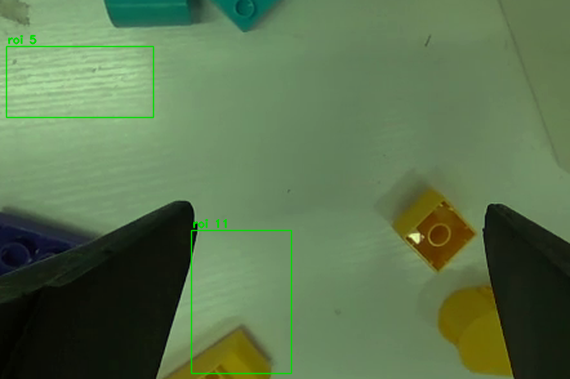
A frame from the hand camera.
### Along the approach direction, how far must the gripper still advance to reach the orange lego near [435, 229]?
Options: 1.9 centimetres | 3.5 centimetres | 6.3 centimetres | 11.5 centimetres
6.3 centimetres

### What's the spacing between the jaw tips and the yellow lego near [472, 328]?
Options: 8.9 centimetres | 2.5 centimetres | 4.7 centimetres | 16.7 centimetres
16.7 centimetres

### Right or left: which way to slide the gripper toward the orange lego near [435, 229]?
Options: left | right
right

